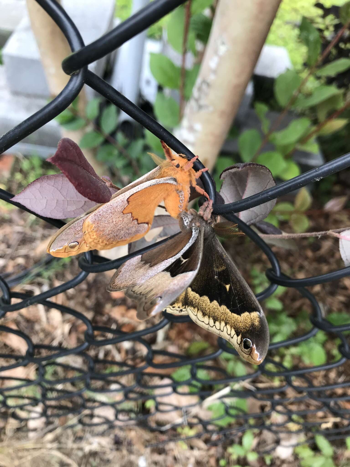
Input: distance from camera to the orange moth @ (131, 208)?
Output: 12.7 centimeters
Input: Depth reading at the burgundy leaf @ (54, 198)?
Output: 12.8 centimeters
Input: What's the distance from my viewpoint to the point at (60, 201)?
Output: 12.8 centimeters
Input: Between the orange moth @ (131, 208) and the burgundy leaf @ (54, 198), what's the distance?
Output: 2.3 centimeters
Input: Checking: how far is the point at (60, 201) from the point at (144, 286)?
Output: 3.7 centimeters
Input: how far is it the point at (173, 162) to the point at (184, 195)
Output: 1.3 centimeters
Input: Give me the depth of the point at (144, 286).
Output: 13.7 centimeters
Input: Camera distance of the point at (173, 162)?
Output: 12.9 centimeters
